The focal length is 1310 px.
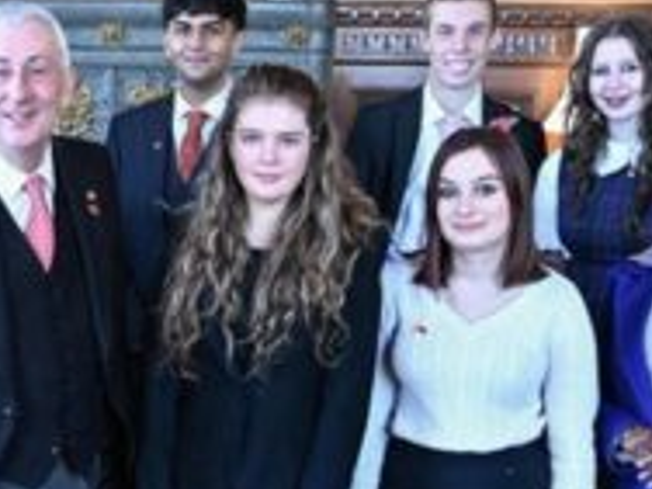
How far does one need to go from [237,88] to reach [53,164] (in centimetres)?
32

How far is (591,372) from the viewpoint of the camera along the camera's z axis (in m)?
2.16

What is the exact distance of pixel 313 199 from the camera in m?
2.06

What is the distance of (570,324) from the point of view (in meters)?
2.14

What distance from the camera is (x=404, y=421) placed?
86.0 inches

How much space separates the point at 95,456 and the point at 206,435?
20cm

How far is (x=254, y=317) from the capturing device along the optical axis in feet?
6.65

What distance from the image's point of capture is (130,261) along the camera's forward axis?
240cm

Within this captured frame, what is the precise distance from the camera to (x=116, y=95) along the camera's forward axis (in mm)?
4897

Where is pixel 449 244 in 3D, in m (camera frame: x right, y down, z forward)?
(0.18, 0.00, 2.15)

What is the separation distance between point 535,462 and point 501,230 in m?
0.39

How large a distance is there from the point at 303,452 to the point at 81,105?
9.74 feet

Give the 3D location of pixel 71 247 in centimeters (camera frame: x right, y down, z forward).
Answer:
(-41, 0, 208)

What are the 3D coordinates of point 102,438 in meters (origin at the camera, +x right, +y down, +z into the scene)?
(-0.38, 0.32, 2.16)

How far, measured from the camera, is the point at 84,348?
2.08 meters

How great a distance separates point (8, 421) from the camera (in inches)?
78.8
